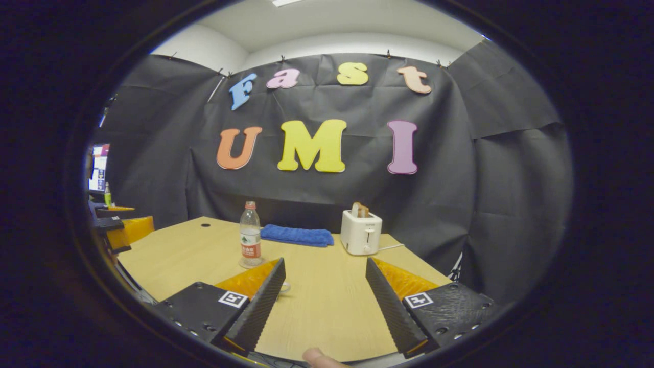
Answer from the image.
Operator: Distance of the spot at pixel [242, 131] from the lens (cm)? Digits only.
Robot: 91
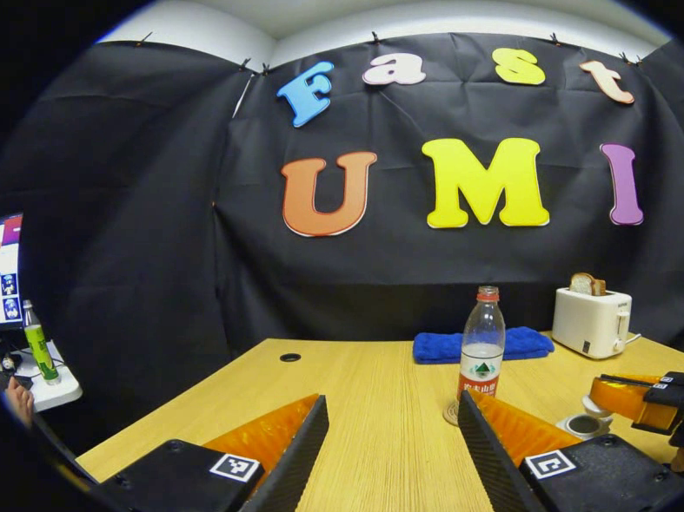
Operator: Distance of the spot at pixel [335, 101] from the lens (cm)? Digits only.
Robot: 83
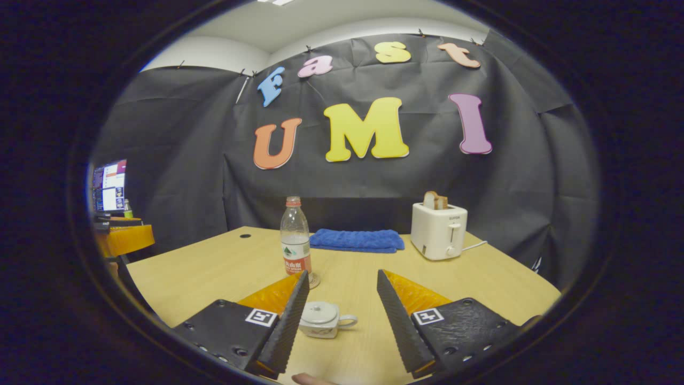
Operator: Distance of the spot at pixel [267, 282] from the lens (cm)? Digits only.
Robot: 34
